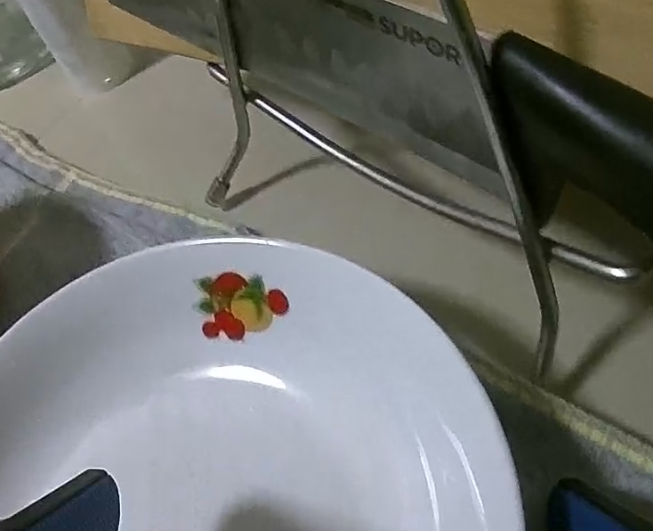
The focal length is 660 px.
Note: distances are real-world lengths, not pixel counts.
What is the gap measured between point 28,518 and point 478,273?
0.142 m

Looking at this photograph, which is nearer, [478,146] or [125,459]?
[478,146]

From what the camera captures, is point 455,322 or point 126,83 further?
point 126,83

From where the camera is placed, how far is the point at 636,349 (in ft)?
0.537

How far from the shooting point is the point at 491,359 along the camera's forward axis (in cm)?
17.4

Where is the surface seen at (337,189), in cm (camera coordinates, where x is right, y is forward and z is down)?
(0.4, 23.5, -2.7)

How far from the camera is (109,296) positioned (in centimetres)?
19.5

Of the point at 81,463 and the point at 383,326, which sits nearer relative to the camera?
the point at 383,326

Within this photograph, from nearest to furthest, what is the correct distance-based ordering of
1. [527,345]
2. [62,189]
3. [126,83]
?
[527,345] < [62,189] < [126,83]

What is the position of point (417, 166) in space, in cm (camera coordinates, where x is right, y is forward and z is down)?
(3.2, 23.1, -3.5)

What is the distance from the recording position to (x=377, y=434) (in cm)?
15.6

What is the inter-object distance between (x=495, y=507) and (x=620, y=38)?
3.71 inches

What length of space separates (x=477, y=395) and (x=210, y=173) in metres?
0.164

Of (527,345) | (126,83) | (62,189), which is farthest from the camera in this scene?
(126,83)

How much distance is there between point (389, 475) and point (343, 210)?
0.340 ft

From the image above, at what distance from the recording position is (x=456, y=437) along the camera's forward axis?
0.443ft

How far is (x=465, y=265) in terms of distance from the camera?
7.82 inches

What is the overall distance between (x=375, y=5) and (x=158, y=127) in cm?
18.5

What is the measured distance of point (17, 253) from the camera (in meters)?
0.271

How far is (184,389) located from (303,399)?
40mm

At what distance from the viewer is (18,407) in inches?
7.47

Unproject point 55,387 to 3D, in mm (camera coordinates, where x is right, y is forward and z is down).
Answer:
(-85, 193, 37)

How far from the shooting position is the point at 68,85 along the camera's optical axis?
36.6 centimetres
